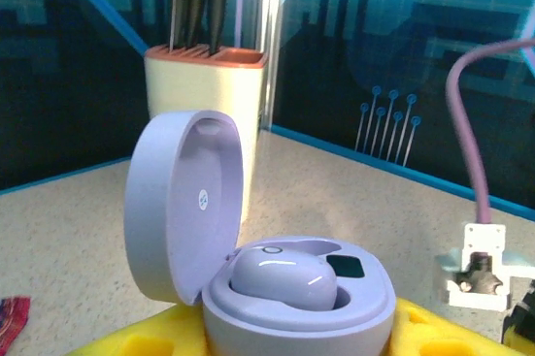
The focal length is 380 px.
1. How long is it, the lilac earbud? (in millimeters) Answer in a sentence.
In real life, the lilac earbud is about 21 mm long.
